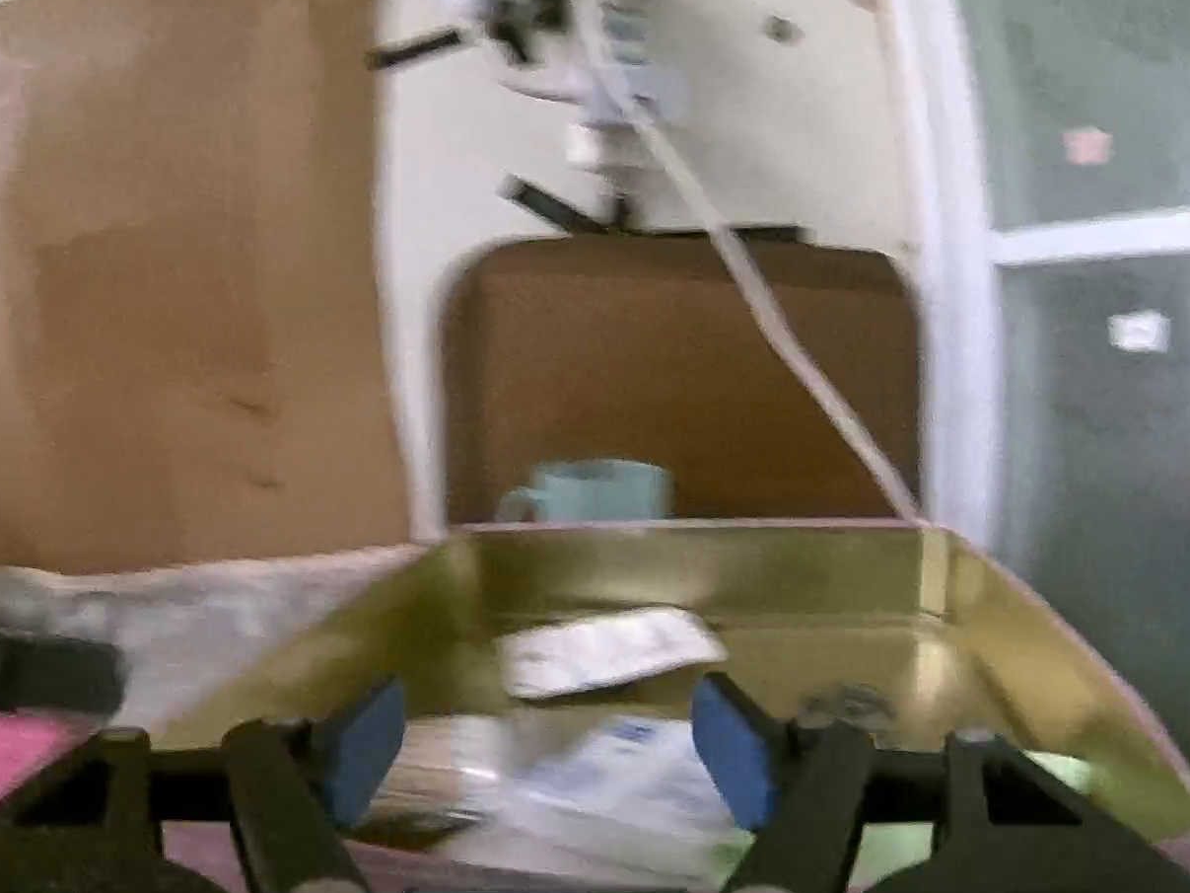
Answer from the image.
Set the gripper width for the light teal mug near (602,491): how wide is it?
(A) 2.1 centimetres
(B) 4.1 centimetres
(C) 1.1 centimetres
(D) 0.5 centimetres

B

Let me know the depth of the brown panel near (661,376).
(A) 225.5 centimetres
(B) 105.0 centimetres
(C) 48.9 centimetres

C

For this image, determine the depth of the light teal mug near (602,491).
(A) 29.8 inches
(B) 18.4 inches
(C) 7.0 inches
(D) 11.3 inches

B

